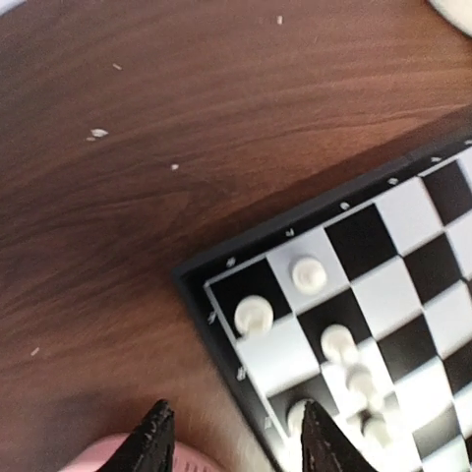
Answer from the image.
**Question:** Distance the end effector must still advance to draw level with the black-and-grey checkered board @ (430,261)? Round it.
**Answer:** 0.08 meters.

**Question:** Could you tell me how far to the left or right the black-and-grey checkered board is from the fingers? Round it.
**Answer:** Right: 0.10 meters.

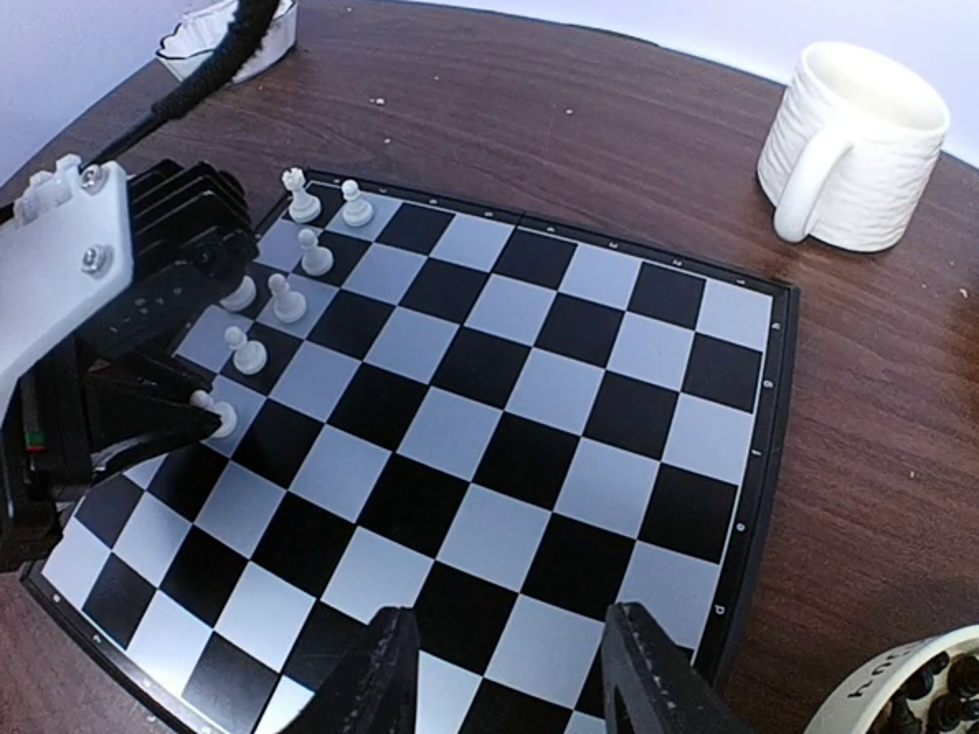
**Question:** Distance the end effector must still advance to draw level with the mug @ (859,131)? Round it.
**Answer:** 0.18 meters.

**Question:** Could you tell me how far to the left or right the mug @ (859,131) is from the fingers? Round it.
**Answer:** Right: 0.17 meters.

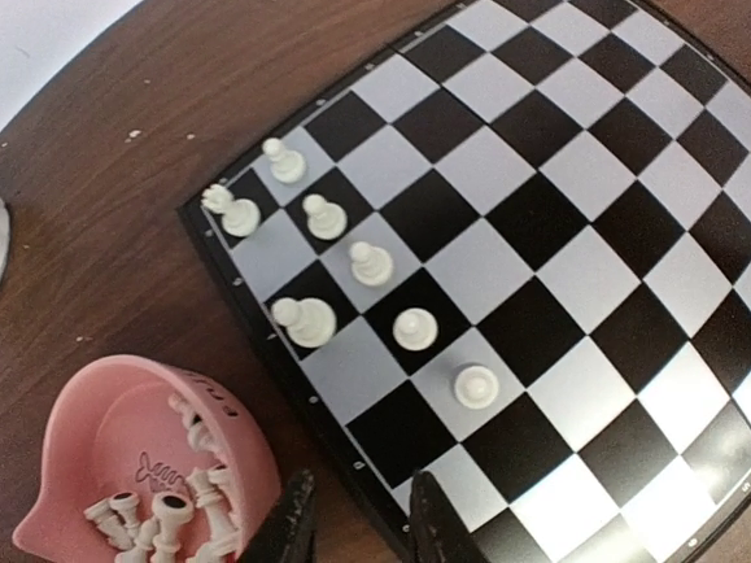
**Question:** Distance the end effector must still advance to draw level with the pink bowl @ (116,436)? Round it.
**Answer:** 0.08 meters.

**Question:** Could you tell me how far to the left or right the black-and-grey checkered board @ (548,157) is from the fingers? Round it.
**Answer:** Right: 0.08 meters.

